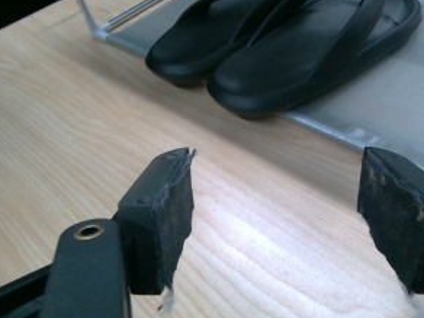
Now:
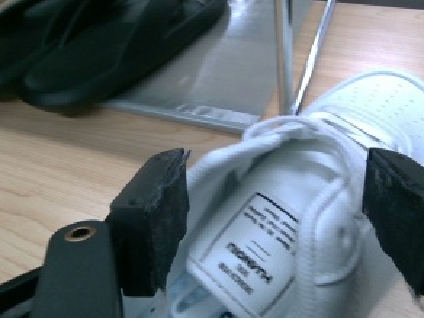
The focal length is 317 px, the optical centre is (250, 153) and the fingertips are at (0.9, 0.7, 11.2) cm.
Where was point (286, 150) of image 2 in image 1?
out of view
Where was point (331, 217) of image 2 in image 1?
out of view
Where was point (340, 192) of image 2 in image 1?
out of view
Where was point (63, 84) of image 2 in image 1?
[251, 89]
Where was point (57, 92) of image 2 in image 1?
[245, 95]
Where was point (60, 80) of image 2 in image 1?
[247, 83]
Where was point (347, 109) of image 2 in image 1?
out of view
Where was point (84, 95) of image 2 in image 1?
[270, 103]
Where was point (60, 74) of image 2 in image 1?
[248, 76]
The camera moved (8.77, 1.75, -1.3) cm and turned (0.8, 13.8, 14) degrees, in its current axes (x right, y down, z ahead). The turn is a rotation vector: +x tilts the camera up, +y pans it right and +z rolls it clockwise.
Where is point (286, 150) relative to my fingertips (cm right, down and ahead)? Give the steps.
In image 1: out of view, so can't triangulate
Estimated depth ≈ 12.9 cm
Right of the camera = (x − centre x) × depth ÷ focal length = (286 − 250) × 12.9 ÷ 317 = 1.5 cm
Down from the camera = (y − centre y) × depth ÷ focal length = (150 − 153) × 12.9 ÷ 317 = -0.1 cm
Offset = (right, down, depth) − fingertips = (1.5, -0.1, 12.9) − (0.9, 0.7, 11.2) = (0.6, -0.8, 1.7) cm
If I closed now, would that point be between the fingertips? no
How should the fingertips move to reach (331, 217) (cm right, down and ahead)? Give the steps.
In image 1: out of view, so can't triangulate
Estimated depth ≈ 10.7 cm
Right of the camera = (x − centre x) × depth ÷ focal length = (331 − 250) × 10.7 ÷ 317 = 2.7 cm
Down from the camera = (y − centre y) × depth ÷ focal length = (217 − 153) × 10.7 ÷ 317 = 2.2 cm
Offset = (right, down, depth) − fingertips = (2.7, 2.2, 10.7) − (0.9, 0.7, 11.2) = (1.8, 1.5, -0.5) cm
If I closed now, would that point be between the fingertips? maybe
